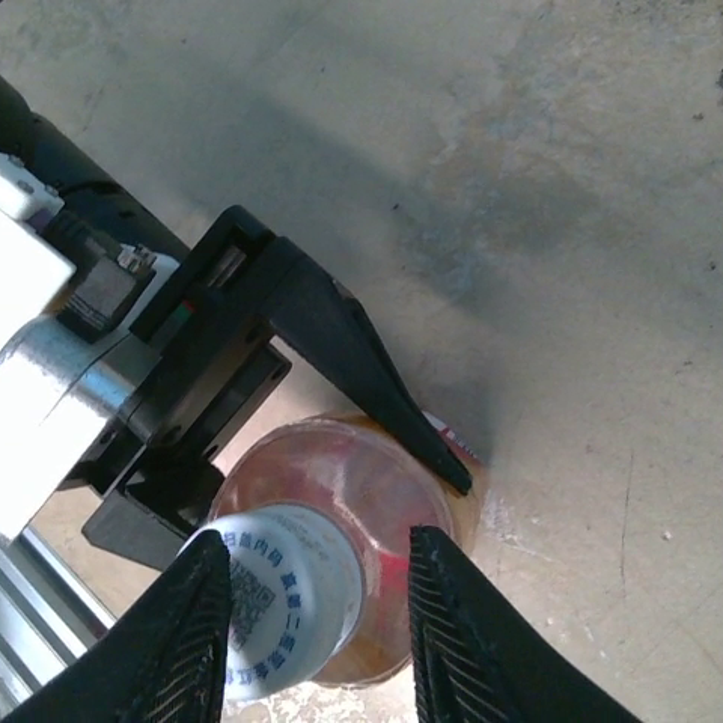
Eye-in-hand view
> At a constant speed, which of the bottle near column 330, row 493 or the white QR-printed cap near column 297, row 568 would the camera reach sooner if heading straight for it?
the white QR-printed cap
> If the white QR-printed cap near column 297, row 568 and the bottle near column 330, row 493 were towed in a line straight toward the camera, would the white QR-printed cap near column 297, row 568 be in front?
yes
